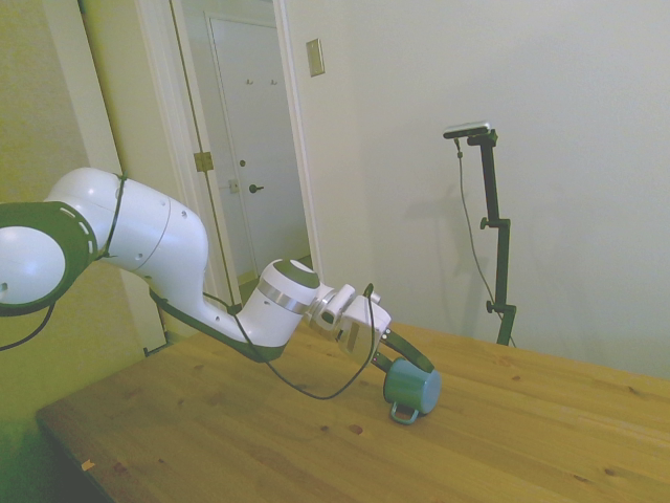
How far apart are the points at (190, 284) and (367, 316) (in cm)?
28.2
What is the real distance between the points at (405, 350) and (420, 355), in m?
0.03
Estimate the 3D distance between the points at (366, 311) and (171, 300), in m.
0.30
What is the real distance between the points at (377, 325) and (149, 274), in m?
0.35
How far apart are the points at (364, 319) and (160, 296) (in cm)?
31.0
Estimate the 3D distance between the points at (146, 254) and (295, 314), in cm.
26.2
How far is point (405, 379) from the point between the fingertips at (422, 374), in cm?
4.6
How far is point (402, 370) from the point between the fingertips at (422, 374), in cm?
5.2
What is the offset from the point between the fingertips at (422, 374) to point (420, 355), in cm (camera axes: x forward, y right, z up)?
-3.4, -1.1, 4.2
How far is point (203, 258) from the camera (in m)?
0.56
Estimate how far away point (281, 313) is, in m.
0.67
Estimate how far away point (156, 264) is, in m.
0.52
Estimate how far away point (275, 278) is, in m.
0.67
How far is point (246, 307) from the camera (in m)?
0.69
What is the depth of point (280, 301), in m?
0.67
